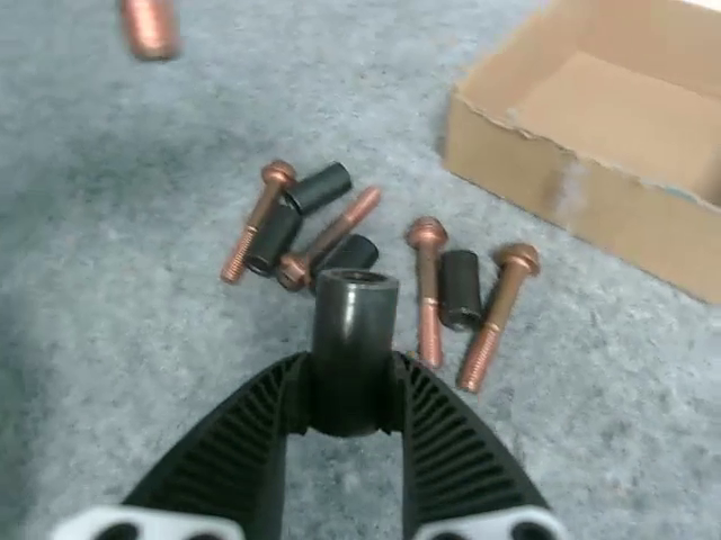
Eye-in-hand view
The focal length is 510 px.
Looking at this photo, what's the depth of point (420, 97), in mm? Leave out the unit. 329
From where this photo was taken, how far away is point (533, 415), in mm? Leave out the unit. 205
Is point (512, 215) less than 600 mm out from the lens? Yes.
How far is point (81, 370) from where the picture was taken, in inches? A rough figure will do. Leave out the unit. 9
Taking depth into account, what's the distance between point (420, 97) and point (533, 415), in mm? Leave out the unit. 214
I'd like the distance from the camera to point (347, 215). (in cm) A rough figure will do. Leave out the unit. 26
